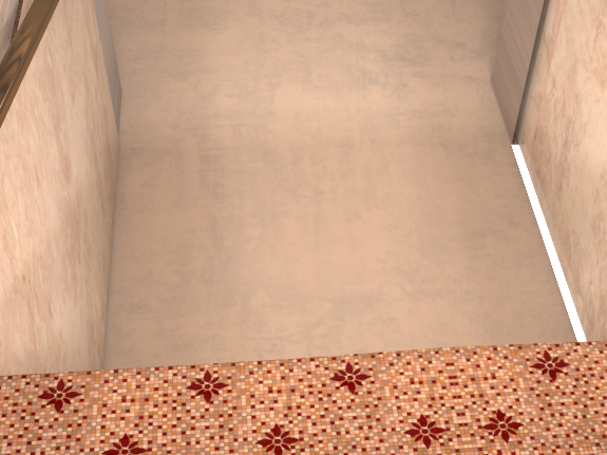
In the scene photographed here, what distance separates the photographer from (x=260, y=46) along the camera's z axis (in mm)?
10613

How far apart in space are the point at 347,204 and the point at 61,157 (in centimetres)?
317

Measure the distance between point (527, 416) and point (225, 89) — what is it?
23.2 ft

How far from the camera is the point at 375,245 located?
8.43 m

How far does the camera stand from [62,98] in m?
6.58

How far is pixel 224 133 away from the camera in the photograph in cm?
953

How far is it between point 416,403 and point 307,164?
19.0 feet

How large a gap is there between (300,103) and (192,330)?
3.19 meters

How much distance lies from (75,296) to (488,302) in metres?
3.48

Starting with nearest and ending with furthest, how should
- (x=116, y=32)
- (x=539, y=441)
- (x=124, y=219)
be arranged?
(x=539, y=441)
(x=124, y=219)
(x=116, y=32)

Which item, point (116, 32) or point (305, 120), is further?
point (116, 32)

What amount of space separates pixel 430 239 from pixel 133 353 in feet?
9.37

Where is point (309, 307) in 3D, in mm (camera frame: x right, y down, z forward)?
(54, 682, 7880)

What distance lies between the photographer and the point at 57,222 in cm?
607

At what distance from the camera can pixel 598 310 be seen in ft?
24.2

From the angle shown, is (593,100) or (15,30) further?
(593,100)

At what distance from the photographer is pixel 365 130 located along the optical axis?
31.5 feet

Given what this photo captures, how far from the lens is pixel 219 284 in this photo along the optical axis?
8.06 m

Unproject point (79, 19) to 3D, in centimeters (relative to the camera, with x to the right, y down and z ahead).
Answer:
(-172, -159, 754)

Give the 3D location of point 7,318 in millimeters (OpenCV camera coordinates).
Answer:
(-1456, 453, 4659)

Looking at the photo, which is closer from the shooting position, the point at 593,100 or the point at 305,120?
the point at 593,100

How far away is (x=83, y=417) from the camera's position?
354 centimetres

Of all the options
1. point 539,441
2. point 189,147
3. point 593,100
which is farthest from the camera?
point 189,147
